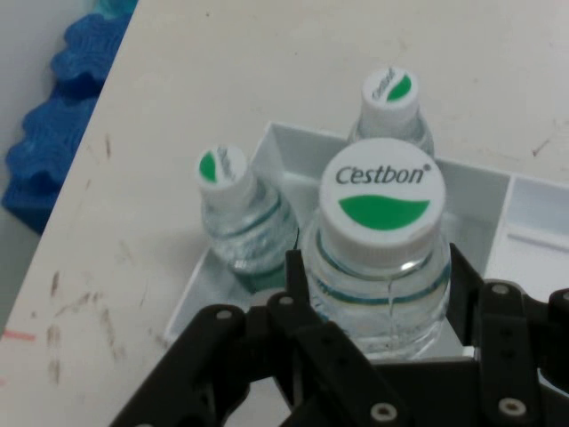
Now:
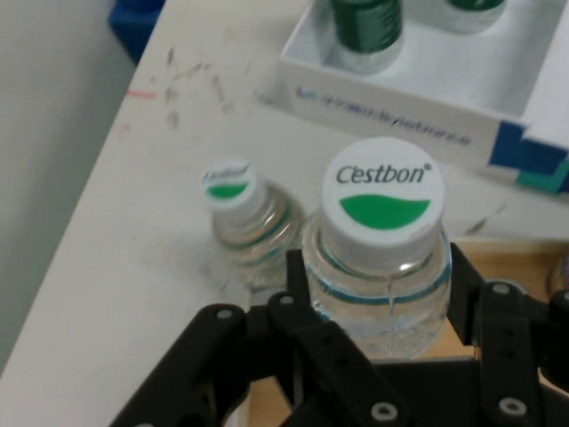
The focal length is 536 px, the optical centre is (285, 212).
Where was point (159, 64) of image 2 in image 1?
[42, 294]
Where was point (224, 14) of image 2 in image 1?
[118, 227]
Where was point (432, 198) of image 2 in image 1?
moved
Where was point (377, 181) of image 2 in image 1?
moved
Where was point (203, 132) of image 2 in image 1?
[88, 390]
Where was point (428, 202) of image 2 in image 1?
moved
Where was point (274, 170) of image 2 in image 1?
out of view
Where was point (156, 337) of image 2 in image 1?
out of view
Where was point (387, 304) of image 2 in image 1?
moved
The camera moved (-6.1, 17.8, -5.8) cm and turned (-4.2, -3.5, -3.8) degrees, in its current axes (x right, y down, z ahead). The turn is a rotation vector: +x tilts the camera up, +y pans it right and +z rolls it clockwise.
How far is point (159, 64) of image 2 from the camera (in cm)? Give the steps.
In image 1: (42, 294)
Lens distortion: small
With the camera's turn undone = (42, 294) rotated by (4.2, 3.5, 3.8) degrees = (79, 238)
Disparity in y = 238 - 64 = 174 px
Pixels from centre = 238 - 212 = 26 px
Depth = (focal length * move down - pixels from centre * move ahead) / disparity = (536 * 17.8 - 26 * (-5.8)) / 174 = (9540.8 - (-150.8)) / 174 = 9691.6 / 174 = 55.7 cm
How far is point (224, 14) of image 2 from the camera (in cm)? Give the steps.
In image 1: (118, 227)
Lens distortion: small
With the camera's turn undone = (118, 227) rotated by (4.2, 3.5, 3.8) degrees = (154, 178)
Disparity in y = 178 - 14 = 164 px
Pixels from centre = 178 - 212 = -34 px
Depth = (focal length * move down - pixels from centre * move ahead) / disparity = (536 * 17.8 - (-34) * (-5.8)) / 164 = (9540.8 - 197.2) / 164 = 9343.6 / 164 = 57.0 cm
